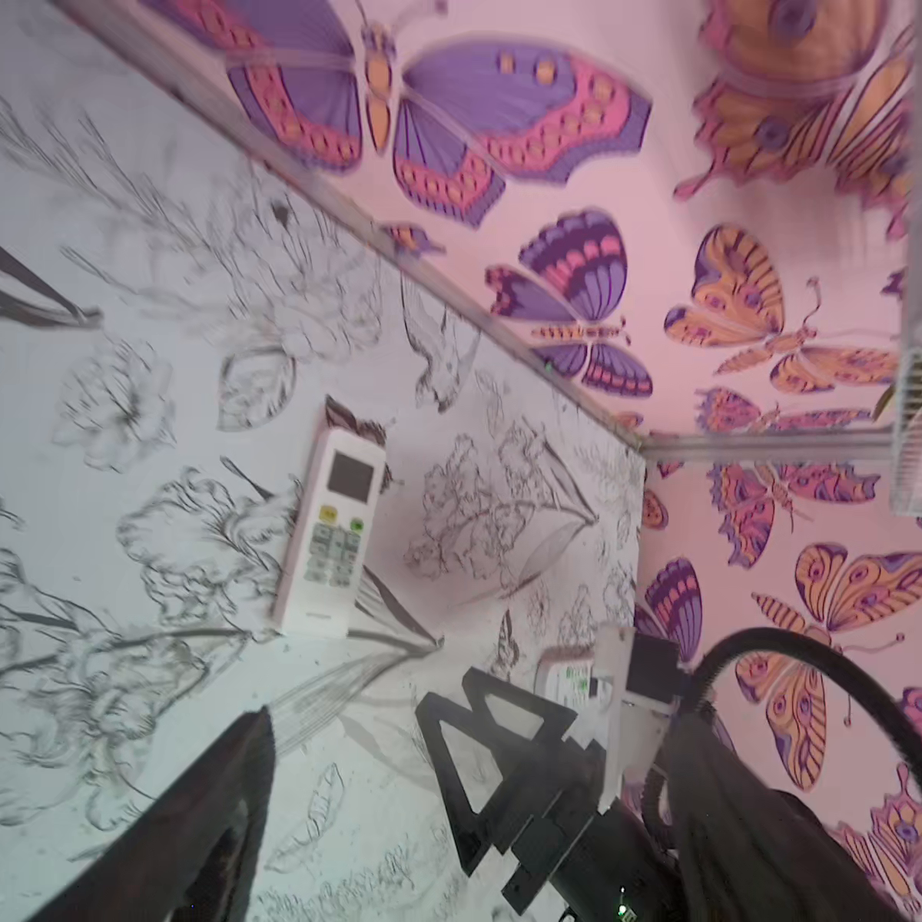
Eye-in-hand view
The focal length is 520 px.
[request] How far does the hand need to go straight ahead to be even with the white remote control?
1) 0.218 m
2) 0.400 m
3) 0.733 m
[reply] 1) 0.218 m
[request] What's the left-right separation from the fingertips to the white remote control?
1) 0.096 m left
2) 0.096 m right
[reply] 1) 0.096 m left
